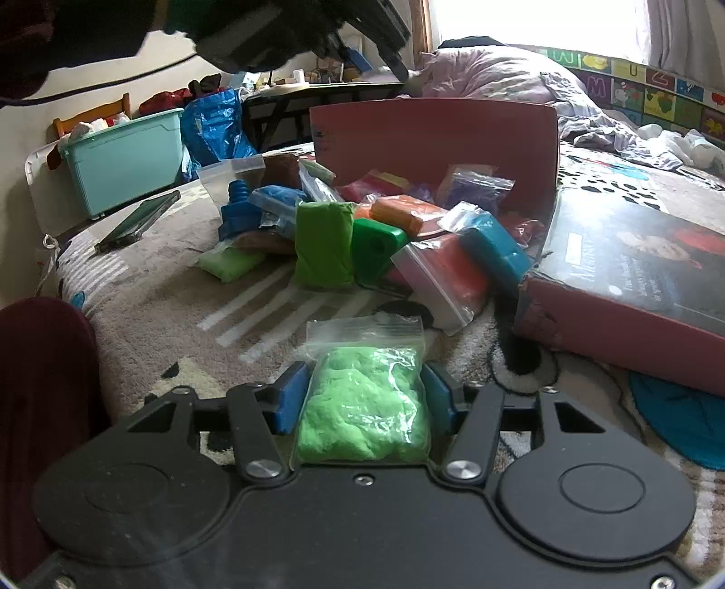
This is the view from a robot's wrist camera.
Give the depth of the surface at (205, 318) relative to the camera.
[A] 53.4 centimeters [B] 32.4 centimeters [C] 88.0 centimeters [D] 19.7 centimeters
-> D
i need the depth for the blue mould at (238, 215)
[A] 11.1 centimeters [B] 23.7 centimeters [C] 5.2 centimeters
-> B
Looking at this photo, what's the depth of the phone at (138, 222)?
[A] 36.8 centimeters [B] 75.2 centimeters
-> A
Has the red box lid at (635, 281) got more than 9 centimeters of space between it and the camera?
[A] Yes [B] No
-> A
Find which of the green plastic mould at (376, 247) and the surface at (119, 94) lies farther from the camera.
[A] the green plastic mould at (376, 247) [B] the surface at (119, 94)
-> B
